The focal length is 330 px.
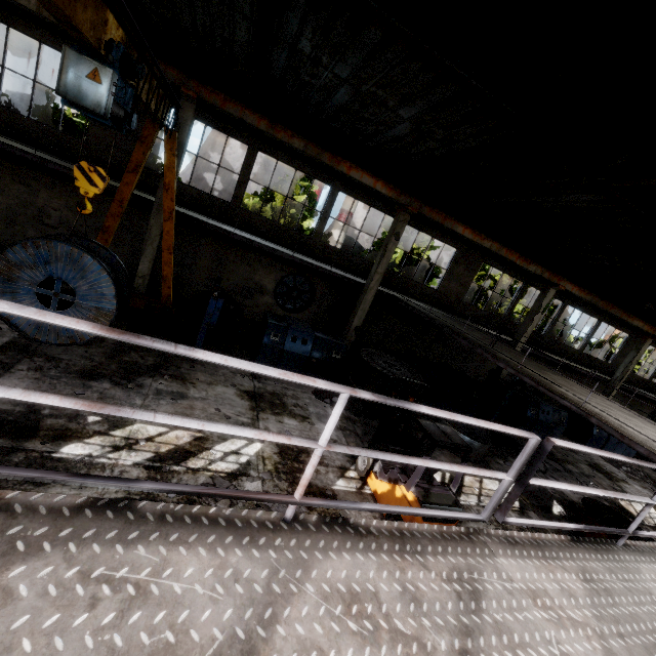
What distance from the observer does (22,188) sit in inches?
505

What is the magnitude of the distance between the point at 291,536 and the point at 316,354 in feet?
36.6

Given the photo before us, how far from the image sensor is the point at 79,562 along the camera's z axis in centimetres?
99

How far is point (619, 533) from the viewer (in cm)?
225

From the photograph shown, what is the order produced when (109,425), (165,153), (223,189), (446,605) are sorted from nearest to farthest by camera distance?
(446,605)
(109,425)
(165,153)
(223,189)

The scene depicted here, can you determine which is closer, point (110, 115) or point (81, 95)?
point (81, 95)

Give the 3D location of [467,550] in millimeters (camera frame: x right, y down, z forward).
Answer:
(720, 1147, 1688)

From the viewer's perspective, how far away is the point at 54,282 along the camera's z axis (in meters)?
6.73

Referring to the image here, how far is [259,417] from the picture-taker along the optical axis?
30.4 feet

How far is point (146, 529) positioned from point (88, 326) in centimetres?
75

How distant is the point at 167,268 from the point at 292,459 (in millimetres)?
8085

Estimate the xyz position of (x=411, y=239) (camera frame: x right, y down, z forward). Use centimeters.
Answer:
(614, -652, 2412)

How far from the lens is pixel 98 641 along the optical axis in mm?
849

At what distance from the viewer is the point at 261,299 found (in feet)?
55.4

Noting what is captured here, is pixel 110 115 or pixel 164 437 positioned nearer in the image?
pixel 110 115

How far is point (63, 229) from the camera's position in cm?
1363

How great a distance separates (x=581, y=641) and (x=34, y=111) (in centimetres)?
2541

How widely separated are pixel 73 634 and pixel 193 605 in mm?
296

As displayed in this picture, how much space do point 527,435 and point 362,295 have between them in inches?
541

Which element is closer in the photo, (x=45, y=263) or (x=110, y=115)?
(x=110, y=115)

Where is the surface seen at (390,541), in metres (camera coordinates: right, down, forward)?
(0.29, 1.00, 1.54)

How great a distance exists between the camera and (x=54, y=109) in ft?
58.1

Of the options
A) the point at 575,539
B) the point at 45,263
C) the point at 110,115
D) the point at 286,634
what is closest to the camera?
the point at 286,634
